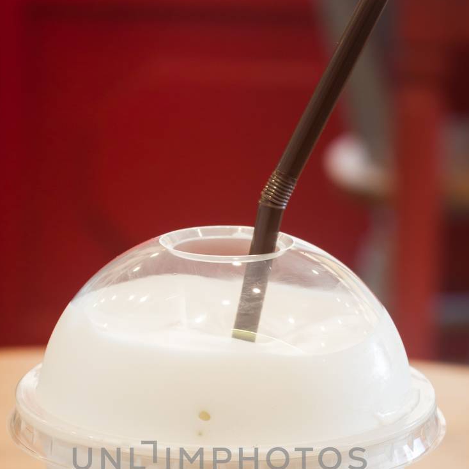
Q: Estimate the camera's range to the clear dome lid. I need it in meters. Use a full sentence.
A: The z-distance from the camera to the clear dome lid is 0.404 metres.
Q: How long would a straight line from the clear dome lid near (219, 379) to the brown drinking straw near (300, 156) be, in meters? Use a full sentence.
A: The actual distance between the clear dome lid near (219, 379) and the brown drinking straw near (300, 156) is close to 0.061 metres.
